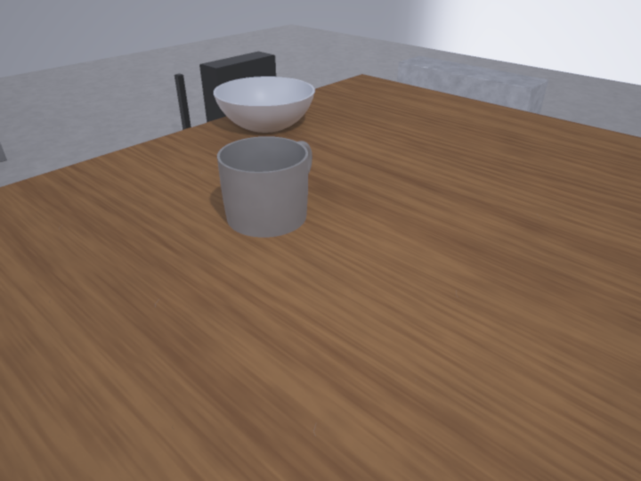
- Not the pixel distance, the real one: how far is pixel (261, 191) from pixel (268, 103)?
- 37.5 centimeters.
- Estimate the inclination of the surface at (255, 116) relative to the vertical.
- 24 degrees.
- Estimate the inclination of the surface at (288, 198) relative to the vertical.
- 1 degree.
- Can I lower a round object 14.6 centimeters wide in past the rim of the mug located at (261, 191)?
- No.
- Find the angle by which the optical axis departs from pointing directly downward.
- 57 degrees.
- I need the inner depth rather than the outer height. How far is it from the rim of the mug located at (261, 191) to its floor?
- 6.3 centimeters.
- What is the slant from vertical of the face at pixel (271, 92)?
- 29 degrees.
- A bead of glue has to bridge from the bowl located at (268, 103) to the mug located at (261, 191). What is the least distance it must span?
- 14.5 centimeters.
